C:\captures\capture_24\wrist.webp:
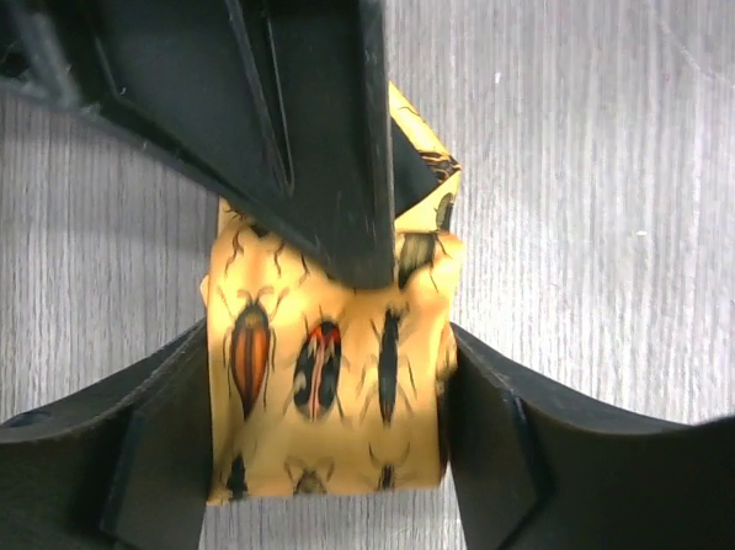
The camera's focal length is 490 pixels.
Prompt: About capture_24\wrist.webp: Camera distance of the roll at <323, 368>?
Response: Depth: 11.4 cm.

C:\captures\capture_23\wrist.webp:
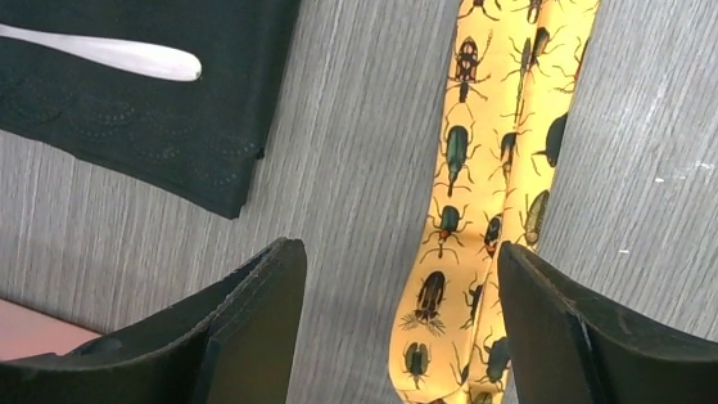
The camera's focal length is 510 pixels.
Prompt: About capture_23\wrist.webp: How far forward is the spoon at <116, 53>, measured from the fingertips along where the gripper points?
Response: Approx. 13.4 cm.

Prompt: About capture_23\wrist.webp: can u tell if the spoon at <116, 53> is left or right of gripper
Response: Left, no doubt.

